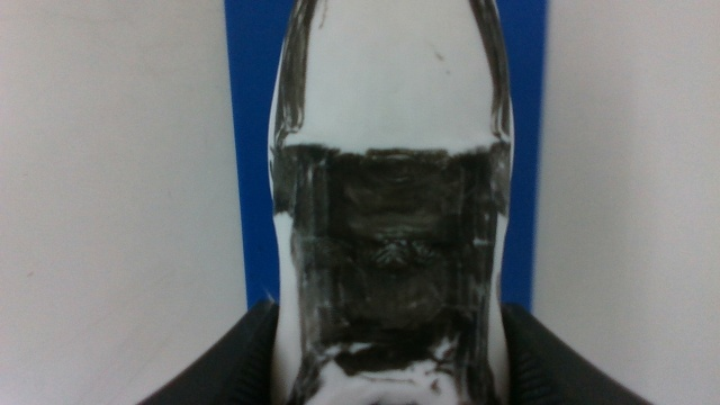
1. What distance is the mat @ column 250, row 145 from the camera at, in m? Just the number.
0.169
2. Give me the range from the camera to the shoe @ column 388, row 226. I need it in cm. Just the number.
8.3
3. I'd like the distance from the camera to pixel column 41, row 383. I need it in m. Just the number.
0.181
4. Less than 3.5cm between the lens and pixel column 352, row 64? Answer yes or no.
no
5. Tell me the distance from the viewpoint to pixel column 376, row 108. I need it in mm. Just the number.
85
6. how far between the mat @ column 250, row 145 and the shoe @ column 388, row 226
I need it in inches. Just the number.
3.9
